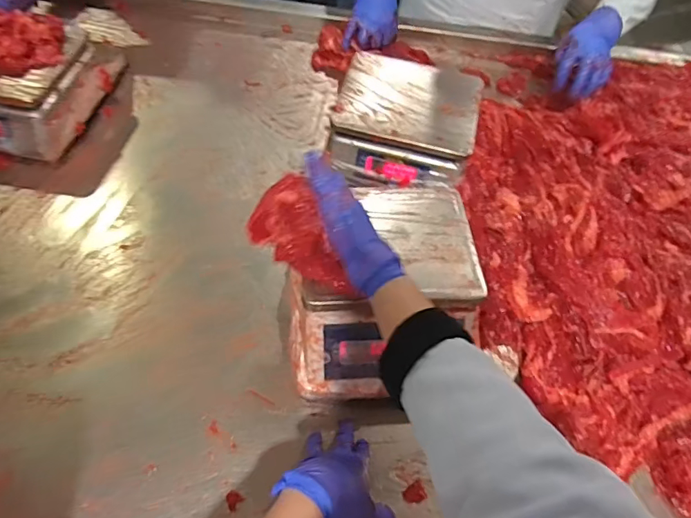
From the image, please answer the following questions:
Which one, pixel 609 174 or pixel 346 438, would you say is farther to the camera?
pixel 609 174

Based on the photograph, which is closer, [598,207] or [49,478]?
[49,478]

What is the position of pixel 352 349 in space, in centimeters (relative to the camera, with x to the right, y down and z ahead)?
(0.9, 10.5, 56.1)

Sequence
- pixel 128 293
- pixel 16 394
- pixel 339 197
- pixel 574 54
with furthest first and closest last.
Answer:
pixel 574 54 > pixel 128 293 > pixel 16 394 > pixel 339 197

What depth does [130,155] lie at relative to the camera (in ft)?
2.744

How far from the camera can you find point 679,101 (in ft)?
2.890

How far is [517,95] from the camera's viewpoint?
0.951m

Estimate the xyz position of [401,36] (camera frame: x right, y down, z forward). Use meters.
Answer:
(0.120, -0.469, 1.023)

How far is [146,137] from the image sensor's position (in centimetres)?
85.7

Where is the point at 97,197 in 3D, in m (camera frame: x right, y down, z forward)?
(-0.387, -0.096, 0.782)

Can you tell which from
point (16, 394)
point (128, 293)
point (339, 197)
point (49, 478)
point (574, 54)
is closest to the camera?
point (339, 197)

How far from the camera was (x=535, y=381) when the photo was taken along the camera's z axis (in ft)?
2.047

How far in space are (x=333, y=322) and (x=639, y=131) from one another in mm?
680

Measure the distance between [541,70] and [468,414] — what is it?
88.3 centimetres

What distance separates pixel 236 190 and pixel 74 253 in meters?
0.250

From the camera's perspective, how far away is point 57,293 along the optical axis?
26.98 inches

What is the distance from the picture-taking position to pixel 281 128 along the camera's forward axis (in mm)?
879

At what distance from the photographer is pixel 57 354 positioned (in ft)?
2.082

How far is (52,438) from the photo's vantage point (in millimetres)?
574

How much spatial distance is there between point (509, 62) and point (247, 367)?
81.5cm

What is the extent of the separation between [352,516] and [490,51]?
0.938 m

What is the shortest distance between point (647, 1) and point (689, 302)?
0.562 meters

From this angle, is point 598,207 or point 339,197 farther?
point 598,207
